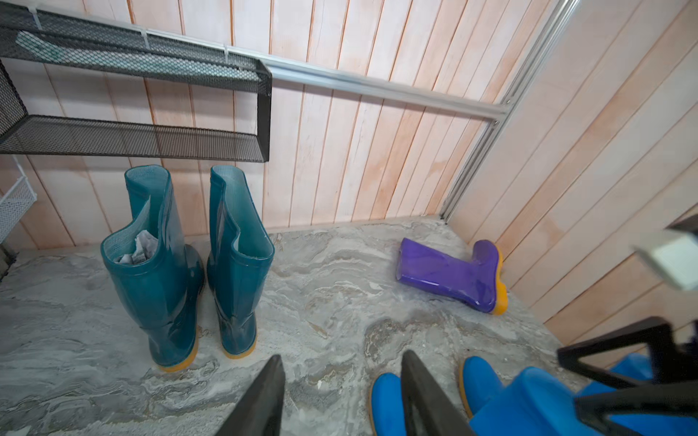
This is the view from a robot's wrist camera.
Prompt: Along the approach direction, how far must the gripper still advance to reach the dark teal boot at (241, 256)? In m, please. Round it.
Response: 0.14 meters

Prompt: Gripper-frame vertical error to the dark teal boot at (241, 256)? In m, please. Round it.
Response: down: 0.05 meters

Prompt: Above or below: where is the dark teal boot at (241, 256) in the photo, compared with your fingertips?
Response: above

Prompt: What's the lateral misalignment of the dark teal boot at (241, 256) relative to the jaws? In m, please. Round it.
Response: left: 0.10 meters

